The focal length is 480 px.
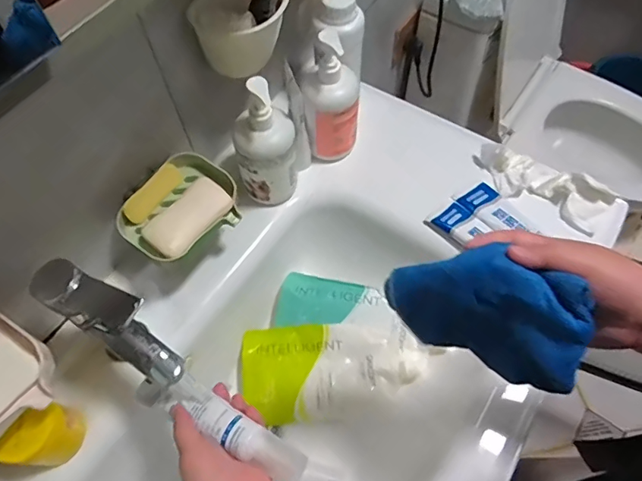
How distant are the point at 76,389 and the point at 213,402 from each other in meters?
0.176

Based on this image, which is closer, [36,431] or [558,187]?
[36,431]

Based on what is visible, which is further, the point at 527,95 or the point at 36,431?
the point at 527,95

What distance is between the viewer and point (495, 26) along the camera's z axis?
0.934 meters

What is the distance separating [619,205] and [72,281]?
659 millimetres

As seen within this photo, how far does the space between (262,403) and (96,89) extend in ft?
1.409

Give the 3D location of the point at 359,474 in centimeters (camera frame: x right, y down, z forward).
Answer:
(4.9, 29.8, 60.7)

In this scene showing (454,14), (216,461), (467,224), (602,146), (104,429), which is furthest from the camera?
(602,146)

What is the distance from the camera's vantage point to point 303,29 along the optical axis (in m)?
0.676

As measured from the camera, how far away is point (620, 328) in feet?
1.112

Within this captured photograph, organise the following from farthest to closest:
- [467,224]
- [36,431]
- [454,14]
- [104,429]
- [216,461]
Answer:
[454,14]
[467,224]
[104,429]
[36,431]
[216,461]

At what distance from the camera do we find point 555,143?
4.357ft

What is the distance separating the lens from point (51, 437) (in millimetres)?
479

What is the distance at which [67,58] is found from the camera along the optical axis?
1.495 ft

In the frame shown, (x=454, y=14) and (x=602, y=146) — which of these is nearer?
(x=454, y=14)

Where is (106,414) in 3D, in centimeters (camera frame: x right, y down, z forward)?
(-23.9, 19.4, 53.2)

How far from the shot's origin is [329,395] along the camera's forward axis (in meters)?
0.649

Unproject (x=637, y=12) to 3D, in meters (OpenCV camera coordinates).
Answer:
(0.928, -0.668, 1.397)

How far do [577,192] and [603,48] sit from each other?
3.936 feet

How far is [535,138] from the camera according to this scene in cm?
134.4

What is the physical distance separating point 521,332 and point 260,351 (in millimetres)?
394

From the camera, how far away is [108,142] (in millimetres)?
521

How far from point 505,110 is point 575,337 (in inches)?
45.98
